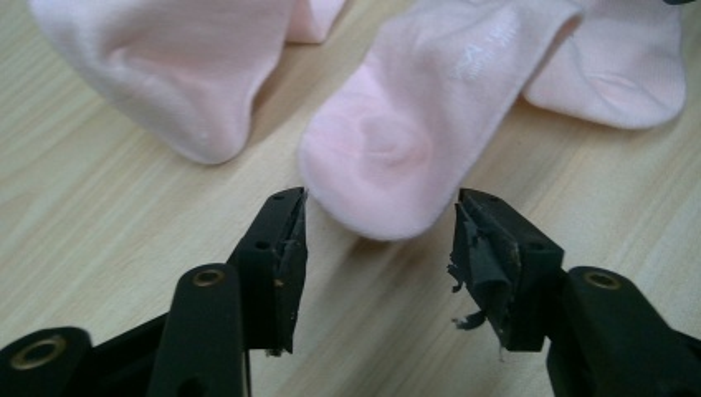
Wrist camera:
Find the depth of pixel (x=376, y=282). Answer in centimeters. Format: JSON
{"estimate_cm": 12.1}
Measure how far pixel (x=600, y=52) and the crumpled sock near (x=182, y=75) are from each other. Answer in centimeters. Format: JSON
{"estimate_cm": 15.8}
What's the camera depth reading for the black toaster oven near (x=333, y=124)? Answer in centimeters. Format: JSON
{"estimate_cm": null}
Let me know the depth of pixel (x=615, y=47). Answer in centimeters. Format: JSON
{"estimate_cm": 14.0}
